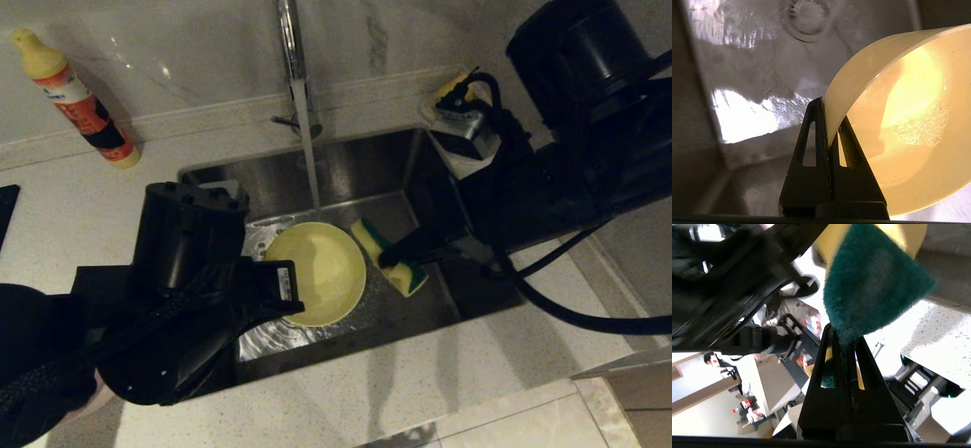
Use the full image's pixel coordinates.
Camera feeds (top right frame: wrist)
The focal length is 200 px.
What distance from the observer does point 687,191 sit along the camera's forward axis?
0.235 metres

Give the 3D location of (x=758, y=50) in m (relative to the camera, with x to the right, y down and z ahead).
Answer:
(-0.128, -0.126, 0.402)

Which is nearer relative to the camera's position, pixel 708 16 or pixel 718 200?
pixel 718 200

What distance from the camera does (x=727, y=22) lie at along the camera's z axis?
38.3 cm

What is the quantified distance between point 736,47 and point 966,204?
447 millimetres

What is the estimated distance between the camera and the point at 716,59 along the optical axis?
0.380 meters

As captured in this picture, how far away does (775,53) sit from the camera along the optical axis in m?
0.412

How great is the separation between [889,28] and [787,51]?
23.5 cm

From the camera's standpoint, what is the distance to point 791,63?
42.1cm

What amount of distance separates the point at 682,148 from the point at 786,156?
0.197 meters

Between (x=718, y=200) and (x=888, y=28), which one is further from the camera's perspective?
(x=888, y=28)

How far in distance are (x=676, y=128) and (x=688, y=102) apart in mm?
71

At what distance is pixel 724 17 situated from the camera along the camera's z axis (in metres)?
0.382

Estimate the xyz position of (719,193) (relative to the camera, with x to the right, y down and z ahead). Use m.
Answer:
(-0.161, 0.129, 0.304)

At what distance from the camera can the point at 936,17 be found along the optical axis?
17.24 inches

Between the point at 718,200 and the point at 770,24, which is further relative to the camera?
the point at 770,24

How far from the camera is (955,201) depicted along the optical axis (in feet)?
0.893
